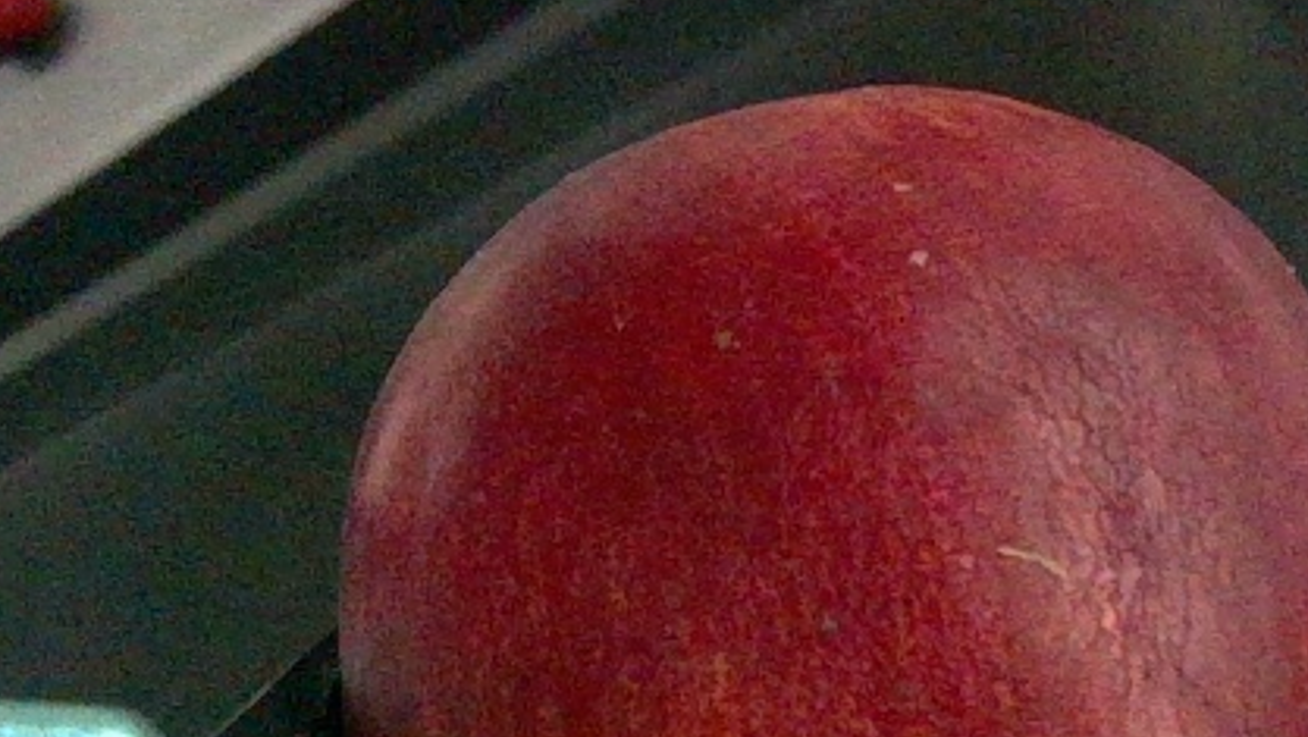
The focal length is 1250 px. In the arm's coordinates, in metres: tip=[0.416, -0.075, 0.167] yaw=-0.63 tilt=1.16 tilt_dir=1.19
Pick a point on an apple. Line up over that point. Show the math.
Apple: pixel (904, 581)
Where the gripper would land: (876, 652)
Error right in the picture ≈ 0.018 m
Error up in the picture ≈ -0.011 m, ignoring height (the point only appears above the landing spot because of the viewpoint)
Picture right, in the arm's axes = (cos(yaw), sin(yaw)) = (cos(-0.63), sin(-0.63)) = (0.808, -0.589)
Picture up, in the arm's axes = (-sin(yaw), cos(yaw)) = (0.589, 0.808)
Move = error right × picture right + error up × picture up = 0.018 × (0.808, -0.589) + (-0.011) × (0.589, 0.808) = (0.008, -0.019) m
Goal = tip + move = (0.416, -0.075) + (0.008, -0.019) = (0.424, -0.094) m
Length of the move = √(0.008² + (-0.019)²) = 0.021 m
Already lined up (within 0.02 m)? 0.021 ≥ 0.02, so no
